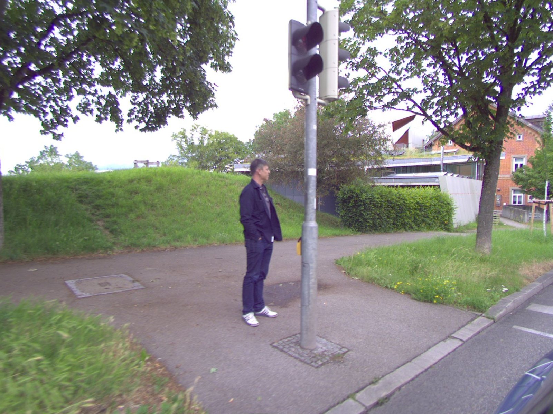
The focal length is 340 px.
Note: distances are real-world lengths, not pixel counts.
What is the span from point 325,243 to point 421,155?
24.4 meters

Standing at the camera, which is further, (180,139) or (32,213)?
(180,139)

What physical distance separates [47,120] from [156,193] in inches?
143

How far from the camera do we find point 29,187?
907cm

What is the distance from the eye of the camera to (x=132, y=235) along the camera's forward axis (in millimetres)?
8387

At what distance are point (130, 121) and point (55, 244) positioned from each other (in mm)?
4561

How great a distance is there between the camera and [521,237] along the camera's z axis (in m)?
11.5

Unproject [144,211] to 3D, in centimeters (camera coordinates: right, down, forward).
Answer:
(-391, 14, 995)

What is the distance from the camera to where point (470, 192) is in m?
24.6

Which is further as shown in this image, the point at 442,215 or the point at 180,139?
the point at 180,139

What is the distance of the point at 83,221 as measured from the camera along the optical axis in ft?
27.1

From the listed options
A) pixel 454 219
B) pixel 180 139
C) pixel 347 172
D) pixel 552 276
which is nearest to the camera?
pixel 552 276

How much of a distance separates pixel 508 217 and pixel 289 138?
2393 cm

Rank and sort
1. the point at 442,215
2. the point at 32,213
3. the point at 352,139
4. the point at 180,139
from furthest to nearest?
the point at 180,139, the point at 442,215, the point at 352,139, the point at 32,213

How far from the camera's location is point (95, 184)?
10.7m

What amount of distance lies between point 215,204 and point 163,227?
9.67 ft

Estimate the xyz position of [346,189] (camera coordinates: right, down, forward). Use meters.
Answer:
(2.85, -0.69, 14.27)

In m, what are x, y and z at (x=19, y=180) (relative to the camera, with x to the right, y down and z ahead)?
(-6.99, -0.68, 9.01)

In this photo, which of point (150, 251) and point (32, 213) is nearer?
point (150, 251)

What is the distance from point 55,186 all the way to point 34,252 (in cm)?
385

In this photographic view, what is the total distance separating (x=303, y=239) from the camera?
35.0 ft

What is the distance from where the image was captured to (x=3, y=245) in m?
6.38

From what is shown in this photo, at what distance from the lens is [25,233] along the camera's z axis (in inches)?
289
